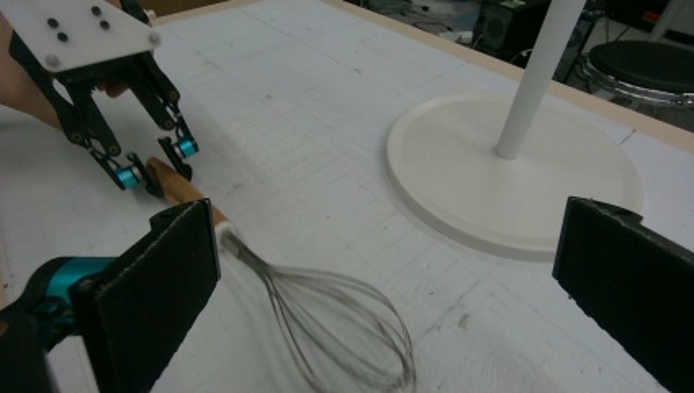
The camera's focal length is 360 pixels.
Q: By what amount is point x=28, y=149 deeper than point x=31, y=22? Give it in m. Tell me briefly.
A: 0.137 meters behind.
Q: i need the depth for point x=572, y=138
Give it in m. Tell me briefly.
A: Roughly 0.318 meters.
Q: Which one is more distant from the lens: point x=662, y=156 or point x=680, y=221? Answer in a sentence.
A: The more distant is point x=662, y=156.
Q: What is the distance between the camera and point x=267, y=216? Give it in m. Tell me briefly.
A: About 0.269 meters from the camera.
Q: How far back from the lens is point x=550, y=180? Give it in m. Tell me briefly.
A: 0.278 meters from the camera.
